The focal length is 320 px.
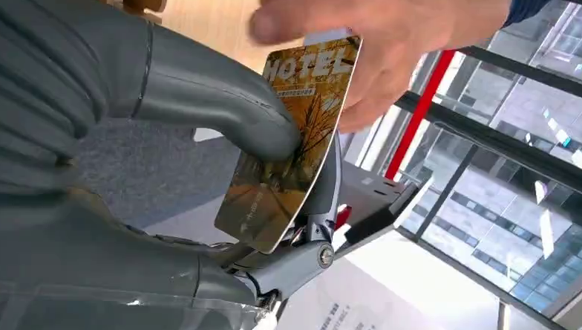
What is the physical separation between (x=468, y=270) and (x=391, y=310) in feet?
3.739

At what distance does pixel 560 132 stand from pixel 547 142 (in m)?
0.142

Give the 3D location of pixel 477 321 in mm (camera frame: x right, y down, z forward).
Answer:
(1739, 1456, 2884)

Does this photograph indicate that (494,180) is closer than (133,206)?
No

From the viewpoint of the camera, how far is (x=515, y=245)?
3602mm

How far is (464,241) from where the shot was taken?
3.902 m

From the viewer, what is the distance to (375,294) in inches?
119.25

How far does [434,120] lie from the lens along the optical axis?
319.9cm

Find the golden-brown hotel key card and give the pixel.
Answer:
[314, 120]

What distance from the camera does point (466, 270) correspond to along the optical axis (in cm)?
345.1

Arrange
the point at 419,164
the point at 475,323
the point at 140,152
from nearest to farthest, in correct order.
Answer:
1. the point at 140,152
2. the point at 475,323
3. the point at 419,164

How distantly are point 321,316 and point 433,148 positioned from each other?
2361mm

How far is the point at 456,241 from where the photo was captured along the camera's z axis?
3.908m

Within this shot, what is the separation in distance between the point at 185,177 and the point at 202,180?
0.471 feet

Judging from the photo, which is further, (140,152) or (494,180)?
(494,180)

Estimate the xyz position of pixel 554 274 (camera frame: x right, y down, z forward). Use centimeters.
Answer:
(296.0, 123.2, 346.9)

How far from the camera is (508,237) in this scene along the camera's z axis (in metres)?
3.627

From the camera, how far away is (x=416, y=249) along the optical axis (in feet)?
11.920
